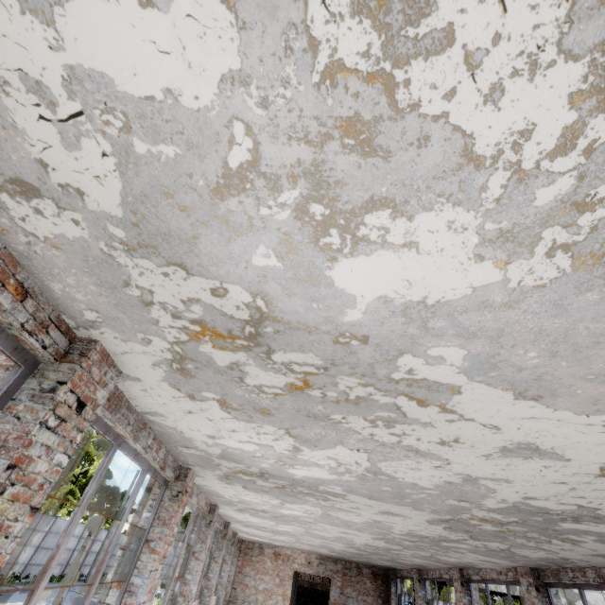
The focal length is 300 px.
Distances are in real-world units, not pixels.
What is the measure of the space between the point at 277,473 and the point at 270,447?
1.39 metres

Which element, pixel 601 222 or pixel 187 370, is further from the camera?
pixel 187 370

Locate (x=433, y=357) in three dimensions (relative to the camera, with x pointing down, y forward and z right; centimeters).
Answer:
(39, 215, 93)

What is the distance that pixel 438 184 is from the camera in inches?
49.6

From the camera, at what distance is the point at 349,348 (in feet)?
7.27

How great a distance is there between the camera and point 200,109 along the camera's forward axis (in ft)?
3.89

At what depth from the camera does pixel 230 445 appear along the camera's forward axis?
14.8ft

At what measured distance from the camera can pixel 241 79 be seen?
109 centimetres

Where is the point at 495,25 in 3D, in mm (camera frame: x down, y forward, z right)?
(-821, 898, 574)

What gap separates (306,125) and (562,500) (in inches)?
220

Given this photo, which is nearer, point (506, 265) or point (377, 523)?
point (506, 265)

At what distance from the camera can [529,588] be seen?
29.3 feet

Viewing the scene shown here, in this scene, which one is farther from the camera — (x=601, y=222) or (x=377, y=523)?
(x=377, y=523)

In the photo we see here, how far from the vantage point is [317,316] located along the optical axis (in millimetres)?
2004

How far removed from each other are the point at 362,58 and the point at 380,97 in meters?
0.13

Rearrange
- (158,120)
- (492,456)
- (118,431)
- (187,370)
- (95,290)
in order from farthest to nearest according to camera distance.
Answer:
(118,431)
(492,456)
(187,370)
(95,290)
(158,120)

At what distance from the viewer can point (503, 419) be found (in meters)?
2.65

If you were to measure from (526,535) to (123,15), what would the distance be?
896 centimetres

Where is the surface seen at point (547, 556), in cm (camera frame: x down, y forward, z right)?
(612, 730, 592)

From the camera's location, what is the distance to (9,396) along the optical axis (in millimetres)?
2293

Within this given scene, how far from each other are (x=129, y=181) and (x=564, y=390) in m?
3.10

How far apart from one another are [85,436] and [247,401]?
3719cm

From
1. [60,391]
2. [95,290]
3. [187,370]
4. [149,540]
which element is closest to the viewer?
[95,290]
